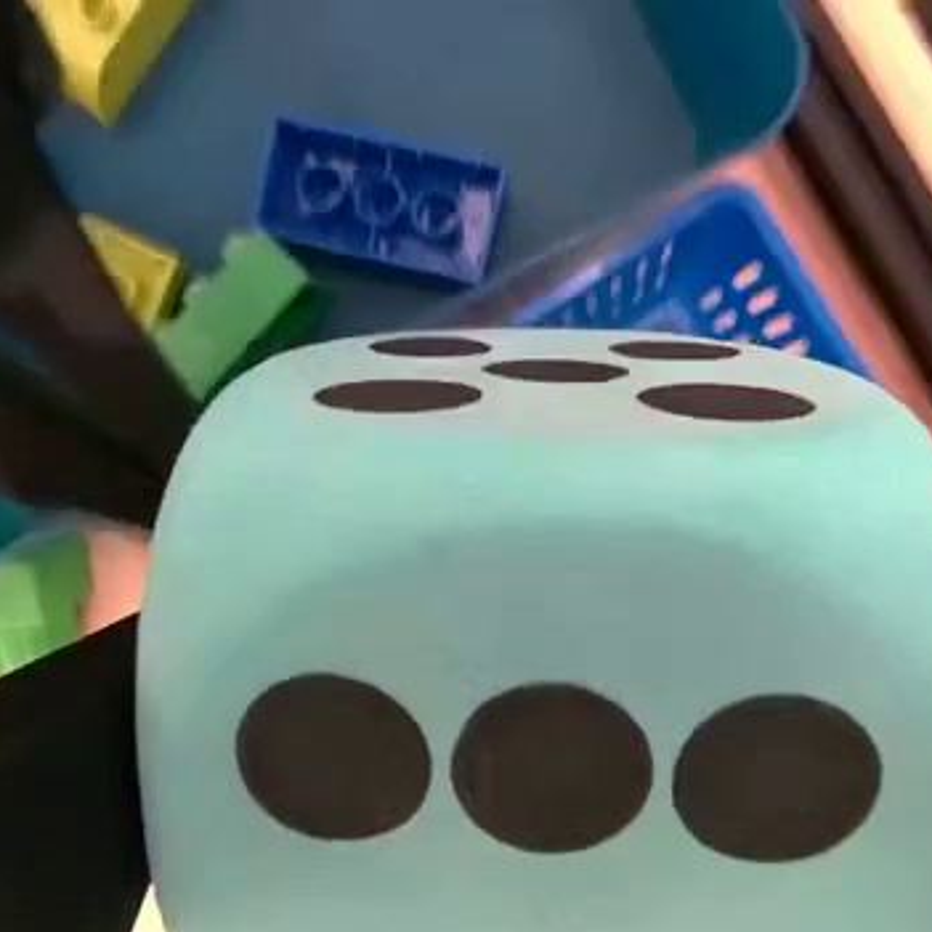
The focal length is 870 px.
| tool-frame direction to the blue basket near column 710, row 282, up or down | Up |
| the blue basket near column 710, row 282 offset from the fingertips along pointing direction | 0.134 m |
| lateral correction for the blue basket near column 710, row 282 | Right |
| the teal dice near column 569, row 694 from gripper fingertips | 0.039 m |
